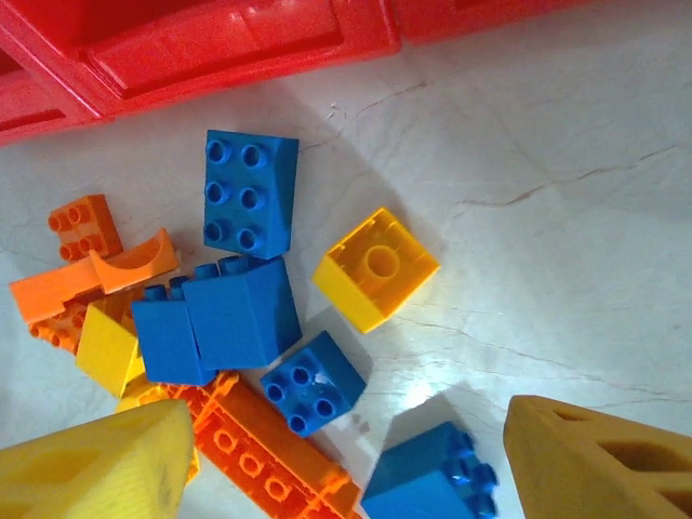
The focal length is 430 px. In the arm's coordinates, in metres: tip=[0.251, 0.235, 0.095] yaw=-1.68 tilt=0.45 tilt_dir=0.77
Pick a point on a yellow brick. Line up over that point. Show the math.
Yellow brick: at (369, 275)
Going straight down, the gripper lands at: (420, 310)
Error right in the picture ≈ -0.015 m
Error up in the picture ≈ 0.019 m
Picture right, in the arm's axes = (cos(yaw), sin(yaw)) = (cos(-1.68), sin(-1.68)) = (-0.109, -0.994)
Picture up, in the arm's axes = (-sin(yaw), cos(yaw)) = (0.994, -0.109)
Move = error right × picture right + error up × picture up = -0.015 × (-0.109, -0.994) + 0.019 × (0.994, -0.109) = (0.021, 0.013) m
Target = tip + move = (0.251, 0.235) + (0.021, 0.013) = (0.272, 0.248) m
Distance to move = √(0.021² + 0.013²) = 0.025 m
Lined up to begin with (within 0.02 m)? 0.025 ≥ 0.02, so no
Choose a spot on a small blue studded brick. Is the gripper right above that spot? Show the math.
Small blue studded brick: at (430, 476)
Going straight down, the gripper lands at: (420, 310)
Error right in the picture ≈ 0.010 m
Error up in the picture ≈ -0.052 m
Picture right, in the arm's axes = (cos(yaw), sin(yaw)) = (cos(-1.68), sin(-1.68)) = (-0.109, -0.994)
Picture up, in the arm's axes = (-sin(yaw), cos(yaw)) = (0.994, -0.109)
Move = error right × picture right + error up × picture up = 0.010 × (-0.109, -0.994) + (-0.052) × (0.994, -0.109) = (-0.053, -0.004) m
Target = tip + move = (0.251, 0.235) + (-0.053, -0.004) = (0.198, 0.231) m
Distance to move = √((-0.053)² + (-0.004)²) = 0.053 m
Lined up (within 0.02 m)? 0.053 ≥ 0.02, so no
